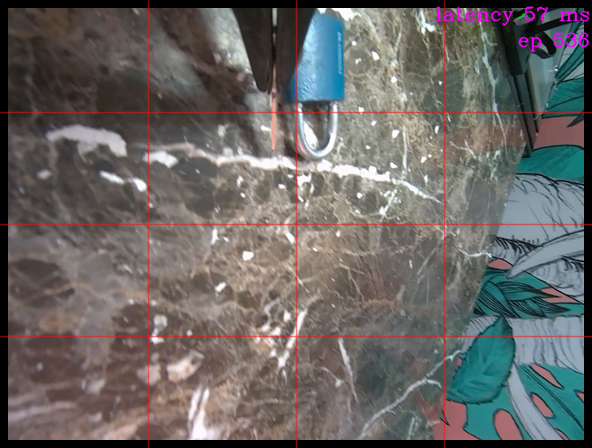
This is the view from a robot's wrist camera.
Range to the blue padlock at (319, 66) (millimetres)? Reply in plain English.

I'd estimate 115 mm.

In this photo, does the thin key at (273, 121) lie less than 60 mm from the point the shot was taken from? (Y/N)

N

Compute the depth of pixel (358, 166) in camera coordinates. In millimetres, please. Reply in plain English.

172 mm or so.

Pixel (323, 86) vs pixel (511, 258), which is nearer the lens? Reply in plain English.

Closer: pixel (323, 86)

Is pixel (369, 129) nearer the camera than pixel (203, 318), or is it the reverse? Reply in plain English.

Pixel (203, 318), by the look of it.

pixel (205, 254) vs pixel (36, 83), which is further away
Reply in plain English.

Pixel (205, 254) is farther.

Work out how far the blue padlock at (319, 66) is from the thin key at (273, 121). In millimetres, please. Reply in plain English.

Close to 32 mm.

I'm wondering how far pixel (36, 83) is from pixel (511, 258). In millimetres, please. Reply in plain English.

It comes to 628 mm.

